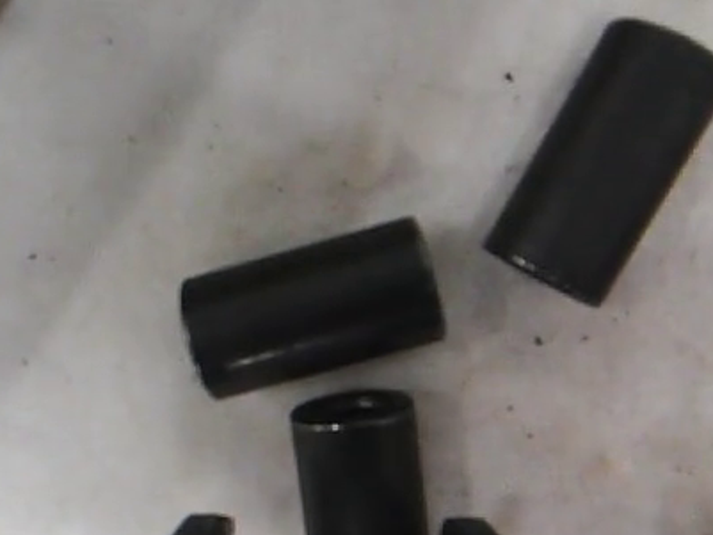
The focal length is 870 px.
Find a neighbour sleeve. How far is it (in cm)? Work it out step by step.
Location: (315, 304)
Edges: (190, 344), (434, 275)
Size in pixels = sqrt((434 - 190)^2 + (344 - 275)^2) = 254 px
Physical size ≈ 3.5 cm
Depth = focal length * physical size / size in pixels = 870 * 3.5 / 254 = 12.0 cm
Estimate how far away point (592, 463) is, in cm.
13.9
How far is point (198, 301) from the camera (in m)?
0.122
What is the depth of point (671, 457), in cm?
13.8
